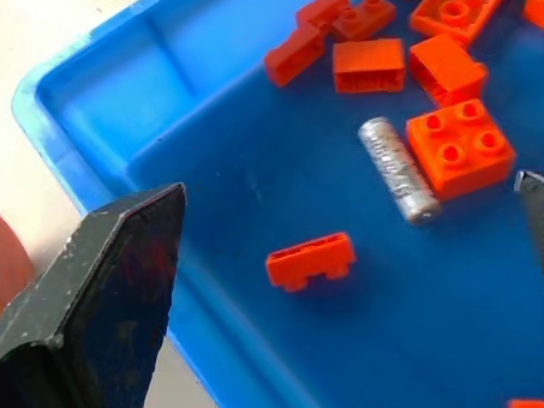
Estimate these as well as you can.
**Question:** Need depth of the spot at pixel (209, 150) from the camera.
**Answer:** 213 mm

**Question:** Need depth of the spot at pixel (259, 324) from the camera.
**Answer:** 172 mm

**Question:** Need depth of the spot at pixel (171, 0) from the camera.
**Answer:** 186 mm

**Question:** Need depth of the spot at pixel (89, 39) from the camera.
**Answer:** 181 mm

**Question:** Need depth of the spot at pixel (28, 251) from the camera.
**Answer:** 213 mm

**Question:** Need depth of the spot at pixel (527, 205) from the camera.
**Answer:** 94 mm

